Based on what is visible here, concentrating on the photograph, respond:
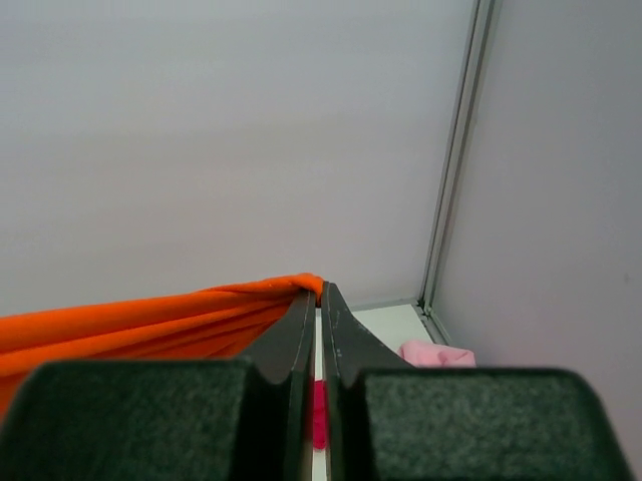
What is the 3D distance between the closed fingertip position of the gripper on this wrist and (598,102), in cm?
46.6

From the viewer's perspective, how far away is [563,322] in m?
0.524

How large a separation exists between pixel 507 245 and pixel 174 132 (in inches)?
21.98

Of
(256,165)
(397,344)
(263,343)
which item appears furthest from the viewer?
(397,344)

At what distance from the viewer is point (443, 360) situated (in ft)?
2.078

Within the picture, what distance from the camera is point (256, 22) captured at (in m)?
0.557

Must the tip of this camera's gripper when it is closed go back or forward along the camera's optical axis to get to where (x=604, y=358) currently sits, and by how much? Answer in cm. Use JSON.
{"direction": "forward", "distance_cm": 31.6}

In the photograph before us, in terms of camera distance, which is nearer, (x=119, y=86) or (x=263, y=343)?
(x=263, y=343)

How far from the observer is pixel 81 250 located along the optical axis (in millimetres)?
680

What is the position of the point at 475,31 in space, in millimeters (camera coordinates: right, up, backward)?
(244, 340, -615)

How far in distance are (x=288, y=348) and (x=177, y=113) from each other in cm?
60.0

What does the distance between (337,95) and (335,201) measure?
19.2 cm

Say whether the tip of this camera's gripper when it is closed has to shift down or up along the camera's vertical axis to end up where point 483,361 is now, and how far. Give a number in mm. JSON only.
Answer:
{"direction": "down", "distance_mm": 197}

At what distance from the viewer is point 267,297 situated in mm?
154

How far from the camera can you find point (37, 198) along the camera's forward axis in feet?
2.035

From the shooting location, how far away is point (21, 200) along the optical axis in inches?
24.30

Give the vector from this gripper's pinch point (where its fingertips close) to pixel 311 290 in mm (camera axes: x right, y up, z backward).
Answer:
(-2, 2, 15)

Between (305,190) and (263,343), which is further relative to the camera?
(305,190)

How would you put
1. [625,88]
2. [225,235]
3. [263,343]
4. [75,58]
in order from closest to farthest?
1. [263,343]
2. [625,88]
3. [75,58]
4. [225,235]

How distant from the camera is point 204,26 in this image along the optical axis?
54.6 centimetres

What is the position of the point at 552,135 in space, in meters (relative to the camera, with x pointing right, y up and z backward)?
(0.303, 0.145, -0.512)

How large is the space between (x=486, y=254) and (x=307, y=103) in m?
0.399

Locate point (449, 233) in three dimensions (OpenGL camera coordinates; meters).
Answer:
(0.260, 0.023, -0.796)

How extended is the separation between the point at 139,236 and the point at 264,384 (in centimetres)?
72.4

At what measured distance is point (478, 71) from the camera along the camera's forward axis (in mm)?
641

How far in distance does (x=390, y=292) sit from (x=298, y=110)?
458 millimetres
